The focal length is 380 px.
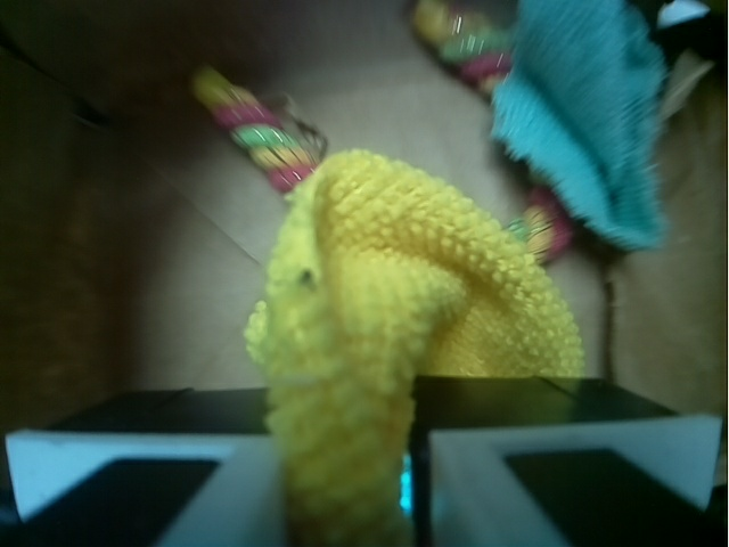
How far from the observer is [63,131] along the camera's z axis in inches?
5.22

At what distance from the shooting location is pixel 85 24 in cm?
10.9

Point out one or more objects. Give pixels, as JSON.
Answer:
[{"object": "yellow cloth", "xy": [386, 332]}]

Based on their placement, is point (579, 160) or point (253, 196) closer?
point (579, 160)

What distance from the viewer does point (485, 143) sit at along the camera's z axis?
0.140 meters

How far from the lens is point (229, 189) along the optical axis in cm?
14.9

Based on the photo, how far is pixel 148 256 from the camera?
5.93 inches

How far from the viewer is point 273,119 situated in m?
0.130

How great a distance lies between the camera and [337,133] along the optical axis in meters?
0.148

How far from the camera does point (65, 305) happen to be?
0.142 meters

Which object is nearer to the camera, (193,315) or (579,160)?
(579,160)

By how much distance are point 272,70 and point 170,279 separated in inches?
3.69

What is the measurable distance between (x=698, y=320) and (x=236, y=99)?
0.184m

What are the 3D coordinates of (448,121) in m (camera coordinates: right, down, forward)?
(0.039, -0.061, 0.143)

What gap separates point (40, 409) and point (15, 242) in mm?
61

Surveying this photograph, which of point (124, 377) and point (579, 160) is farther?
point (124, 377)

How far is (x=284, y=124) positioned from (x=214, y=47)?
4.6 centimetres

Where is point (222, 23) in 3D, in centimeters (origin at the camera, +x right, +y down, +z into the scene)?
(-4.6, -9.4, 13.2)
